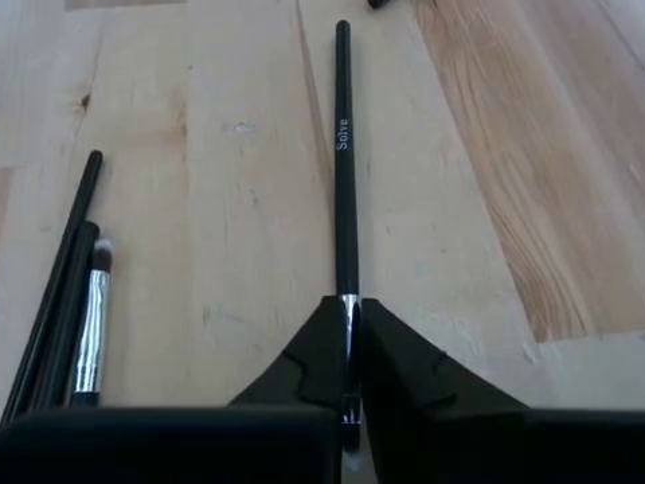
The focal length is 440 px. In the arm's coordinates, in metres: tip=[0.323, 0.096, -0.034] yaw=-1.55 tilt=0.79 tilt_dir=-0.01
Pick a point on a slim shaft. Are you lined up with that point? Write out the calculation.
Slim shaft: at (346, 187)
Where the gripper would land if lowered vertically: (351, 318)
Gap right in the picture ≈ -0.001 m
Gap up in the picture ≈ 0.028 m
Picture right, in the arm's axes = (cos(yaw), sin(yaw)) = (cos(-1.55), sin(-1.55)) = (0.021, -1.000)
Picture up, in the arm's axes = (-sin(yaw), cos(yaw)) = (1.000, 0.021)
Move = gap right × picture right + gap up × picture up = -0.001 × (0.021, -1.000) + 0.028 × (1.000, 0.021) = (0.028, 0.002) m
Goal = tip + move = (0.323, 0.096) + (0.028, 0.002) = (0.351, 0.098) m
Distance to move = √(0.028² + 0.002²) = 0.028 m
Lined up (within 0.02 m)? 0.028 ≥ 0.02, so no
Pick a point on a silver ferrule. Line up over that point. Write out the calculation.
Silver ferrule: at (89, 363)
Where the gripper would land if lowered vertically: (351, 318)
Gap right in the picture ≈ -0.055 m
Gap up in the picture ≈ -0.014 m
Picture right, in the arm's axes = (cos(yaw), sin(yaw)) = (cos(-1.55), sin(-1.55)) = (0.021, -1.000)
Picture up, in the arm's axes = (-sin(yaw), cos(yaw)) = (1.000, 0.021)
Move = gap right × picture right + gap up × picture up = -0.055 × (0.021, -1.000) + (-0.014) × (1.000, 0.021) = (-0.015, 0.055) m
Goal = tip + move = (0.323, 0.096) + (-0.015, 0.055) = (0.308, 0.151) m
Distance to move = √((-0.015)² + 0.055²) = 0.057 m
Lined up before the move (within 0.02 m)? 0.057 ≥ 0.02, so no
